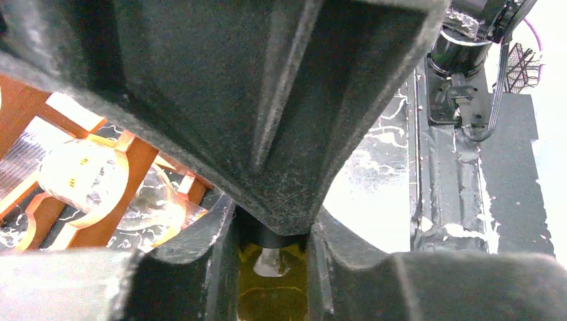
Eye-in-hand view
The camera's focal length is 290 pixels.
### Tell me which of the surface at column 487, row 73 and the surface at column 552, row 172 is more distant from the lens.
the surface at column 487, row 73

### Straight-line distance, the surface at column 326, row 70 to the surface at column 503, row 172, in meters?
0.356 metres

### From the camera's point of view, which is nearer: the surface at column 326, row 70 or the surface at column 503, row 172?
the surface at column 326, row 70

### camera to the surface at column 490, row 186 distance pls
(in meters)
0.316 metres

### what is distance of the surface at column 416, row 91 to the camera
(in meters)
0.386 metres

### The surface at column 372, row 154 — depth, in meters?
0.363 metres

